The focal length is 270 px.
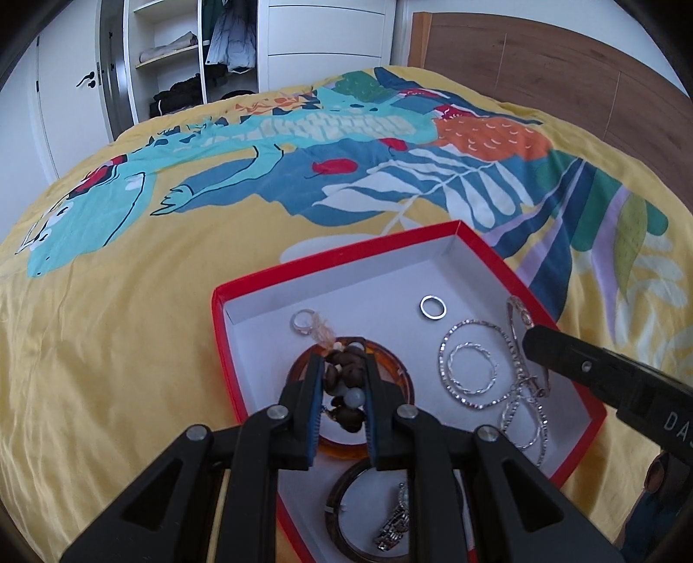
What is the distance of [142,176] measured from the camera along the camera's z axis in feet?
1.132

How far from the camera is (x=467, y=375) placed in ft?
0.532

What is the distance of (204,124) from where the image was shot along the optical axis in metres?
0.518

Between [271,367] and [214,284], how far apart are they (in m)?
0.091

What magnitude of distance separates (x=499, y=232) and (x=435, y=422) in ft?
0.855

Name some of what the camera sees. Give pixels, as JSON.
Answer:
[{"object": "silver watch-style link bracelet", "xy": [391, 525]}, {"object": "brown beaded bracelet", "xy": [342, 381]}, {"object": "amber bangle", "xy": [391, 361]}]

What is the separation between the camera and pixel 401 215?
0.859 feet

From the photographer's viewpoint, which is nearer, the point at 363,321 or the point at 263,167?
the point at 363,321

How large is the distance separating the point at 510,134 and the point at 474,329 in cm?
42.8

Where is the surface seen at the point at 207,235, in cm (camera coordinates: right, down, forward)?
(-13.5, -5.6, 23.6)

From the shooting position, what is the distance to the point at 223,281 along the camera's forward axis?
8.03 inches

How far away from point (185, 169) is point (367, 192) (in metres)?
0.302

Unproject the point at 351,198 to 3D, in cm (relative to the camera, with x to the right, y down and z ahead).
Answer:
(0.9, -9.8, 26.8)

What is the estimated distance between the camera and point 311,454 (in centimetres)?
6.7

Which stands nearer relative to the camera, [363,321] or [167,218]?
[363,321]

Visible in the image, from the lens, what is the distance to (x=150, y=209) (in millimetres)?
273

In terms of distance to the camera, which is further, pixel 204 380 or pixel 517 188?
pixel 517 188

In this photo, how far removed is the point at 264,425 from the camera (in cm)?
7.1
